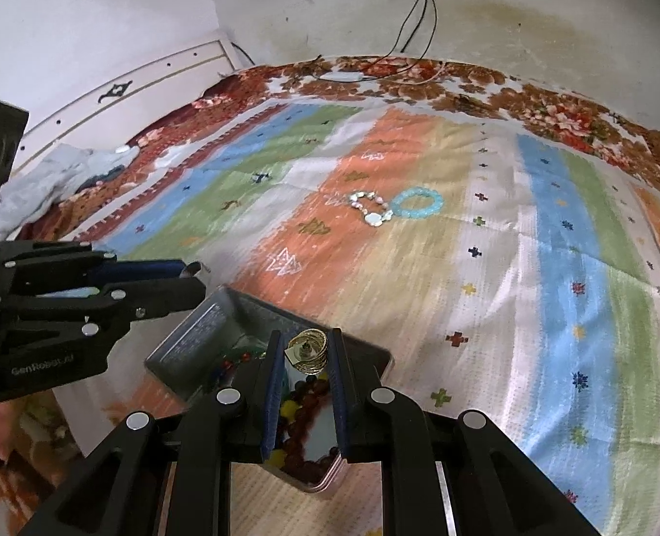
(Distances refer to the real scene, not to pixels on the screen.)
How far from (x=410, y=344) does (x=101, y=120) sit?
1058mm

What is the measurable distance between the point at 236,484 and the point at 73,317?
0.158 metres

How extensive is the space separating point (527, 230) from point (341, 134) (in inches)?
15.38

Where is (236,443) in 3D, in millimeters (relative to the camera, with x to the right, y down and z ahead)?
(-23, 44, 62)

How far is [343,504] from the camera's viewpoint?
0.147 metres

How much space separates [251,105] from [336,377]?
0.903 m

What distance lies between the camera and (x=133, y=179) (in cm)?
54.4

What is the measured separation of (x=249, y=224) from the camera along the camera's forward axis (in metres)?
0.369

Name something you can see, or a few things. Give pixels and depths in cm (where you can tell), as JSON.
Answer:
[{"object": "white headboard", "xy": [117, 93], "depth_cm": 68.4}, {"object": "gold coiled ring", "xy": [308, 350]}]

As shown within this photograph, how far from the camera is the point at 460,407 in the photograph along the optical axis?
0.617 feet

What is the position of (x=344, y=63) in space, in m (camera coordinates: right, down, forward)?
(0.064, -0.744, 0.901)

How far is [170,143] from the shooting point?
653 millimetres

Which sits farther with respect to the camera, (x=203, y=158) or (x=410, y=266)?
(x=203, y=158)

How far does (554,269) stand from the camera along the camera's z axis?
0.271 m

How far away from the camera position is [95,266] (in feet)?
0.406

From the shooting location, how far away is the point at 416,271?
0.294 metres

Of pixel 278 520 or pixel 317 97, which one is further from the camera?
pixel 317 97
